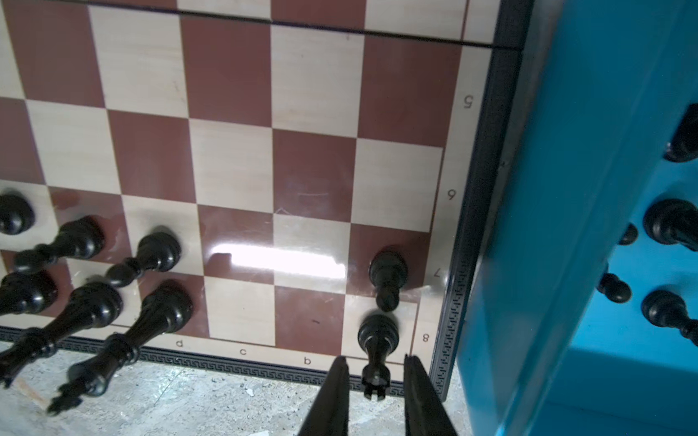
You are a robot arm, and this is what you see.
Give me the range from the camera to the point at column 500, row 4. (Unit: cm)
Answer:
8.2 cm
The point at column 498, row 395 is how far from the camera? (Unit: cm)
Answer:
9.2 cm
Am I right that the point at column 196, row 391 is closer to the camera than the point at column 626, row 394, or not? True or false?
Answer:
false
